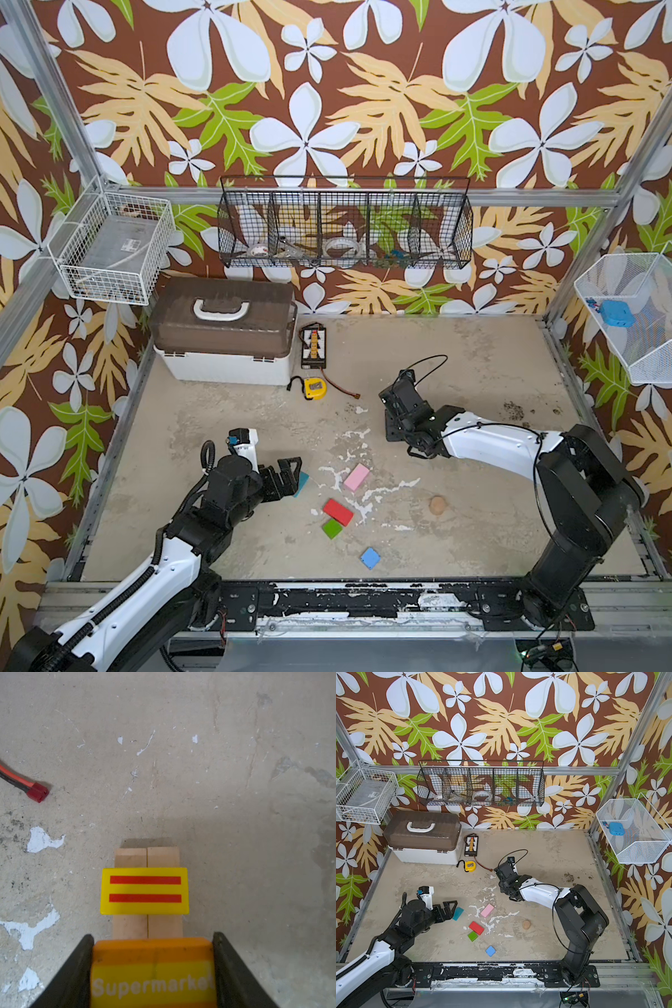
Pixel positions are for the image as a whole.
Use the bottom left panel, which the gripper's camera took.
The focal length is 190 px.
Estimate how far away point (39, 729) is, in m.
0.179
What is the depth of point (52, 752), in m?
0.175
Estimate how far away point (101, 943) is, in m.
0.080
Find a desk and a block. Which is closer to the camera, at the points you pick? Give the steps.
Desk: pixel (260, 759), depth ~ 18.0 cm
Block: pixel (144, 890), depth ~ 12.5 cm
Comparison: 12.5 < 18.0
Closer: block
